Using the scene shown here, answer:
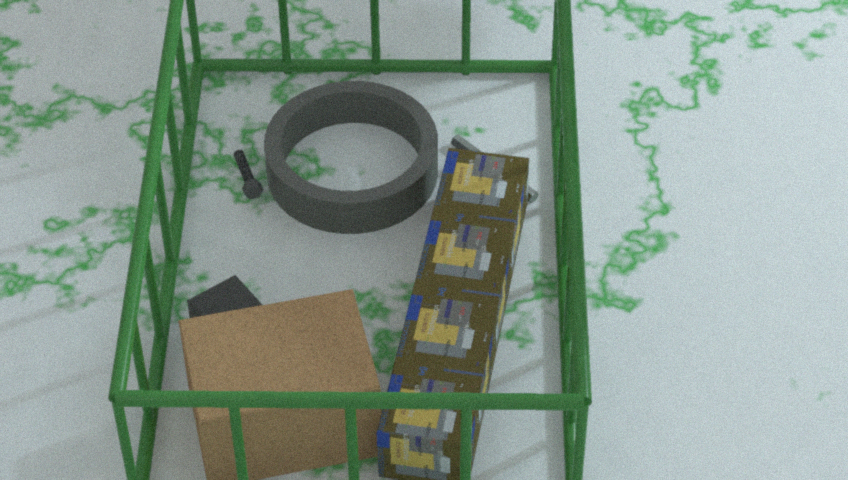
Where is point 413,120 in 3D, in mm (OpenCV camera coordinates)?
(-6, -65, 1086)

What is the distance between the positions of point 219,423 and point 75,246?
0.613 ft

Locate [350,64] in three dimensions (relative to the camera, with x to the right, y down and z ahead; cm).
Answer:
(-4.2, -10.0, 113.6)

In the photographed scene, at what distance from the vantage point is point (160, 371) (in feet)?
3.234

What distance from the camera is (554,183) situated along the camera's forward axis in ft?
3.519

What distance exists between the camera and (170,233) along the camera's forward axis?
3.343 feet

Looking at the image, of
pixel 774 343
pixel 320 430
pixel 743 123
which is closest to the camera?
pixel 320 430

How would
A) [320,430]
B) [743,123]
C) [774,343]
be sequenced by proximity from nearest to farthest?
[320,430]
[774,343]
[743,123]

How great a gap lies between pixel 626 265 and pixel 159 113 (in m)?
0.255

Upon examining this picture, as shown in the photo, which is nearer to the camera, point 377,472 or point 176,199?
point 377,472

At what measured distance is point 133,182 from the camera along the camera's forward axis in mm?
1085

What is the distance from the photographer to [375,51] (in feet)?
3.703

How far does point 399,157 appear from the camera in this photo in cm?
109.7

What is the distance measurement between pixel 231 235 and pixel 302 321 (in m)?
0.126

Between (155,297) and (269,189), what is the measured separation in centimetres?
12.7

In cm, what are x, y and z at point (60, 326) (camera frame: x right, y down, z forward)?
(-18.6, 4.4, 101.6)

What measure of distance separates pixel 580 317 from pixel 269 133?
0.830 feet

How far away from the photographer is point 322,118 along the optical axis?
3.632ft

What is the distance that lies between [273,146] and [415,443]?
0.716ft

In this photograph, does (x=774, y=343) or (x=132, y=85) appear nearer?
(x=774, y=343)

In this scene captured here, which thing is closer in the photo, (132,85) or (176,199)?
(176,199)

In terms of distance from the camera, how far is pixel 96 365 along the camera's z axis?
0.998 meters

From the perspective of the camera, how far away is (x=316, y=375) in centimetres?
92.5
